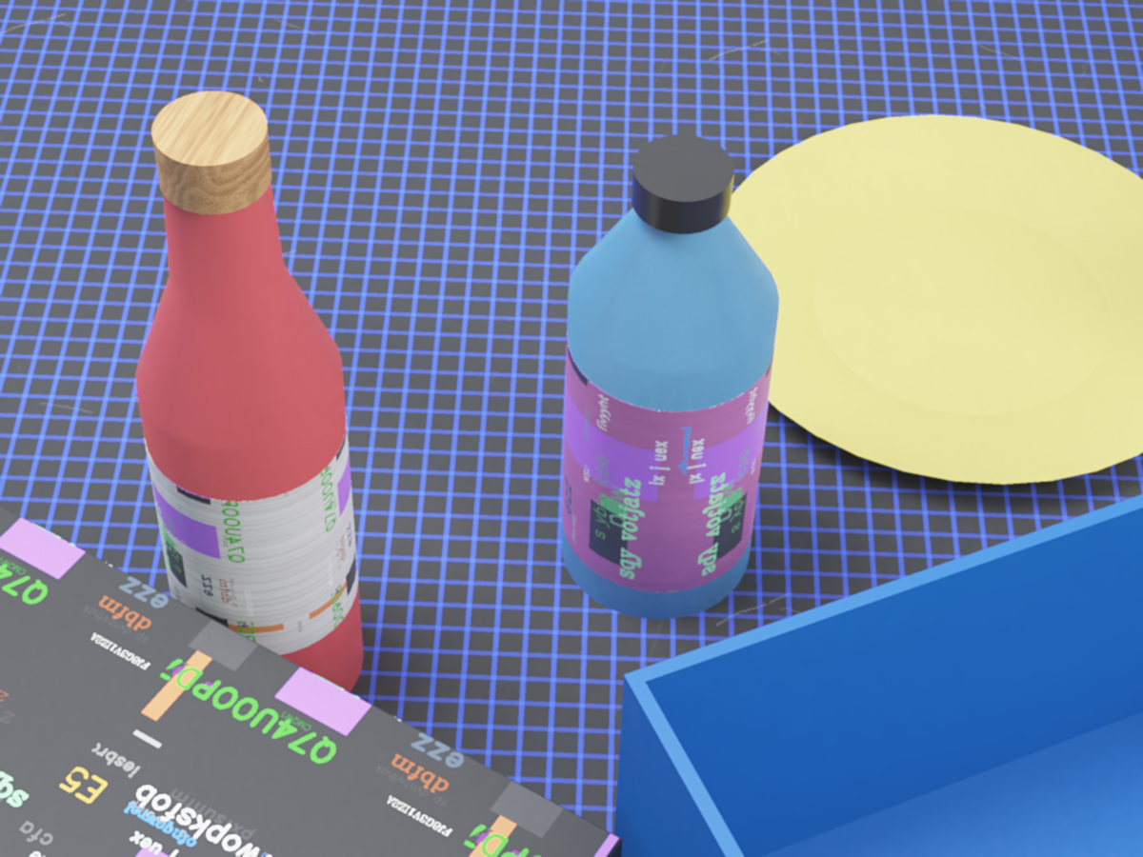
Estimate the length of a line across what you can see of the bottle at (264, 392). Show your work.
True size: about 5.8 cm
Edges: (139, 402), (343, 386)
Size in the image = sqrt((343 - 139)^2 + (402 - 386)^2) = 205 px
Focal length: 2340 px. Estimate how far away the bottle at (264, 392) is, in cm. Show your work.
Depth = focal length * true size / size in the image = 2340 * 5.8 / 205 = 66.2 cm
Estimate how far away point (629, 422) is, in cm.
73.1
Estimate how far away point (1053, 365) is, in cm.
88.0
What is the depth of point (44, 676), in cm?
70.0
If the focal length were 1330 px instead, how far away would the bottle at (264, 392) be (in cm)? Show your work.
Depth = focal length * true size / size in the image = 1330 * 5.8 / 205 = 37.6 cm
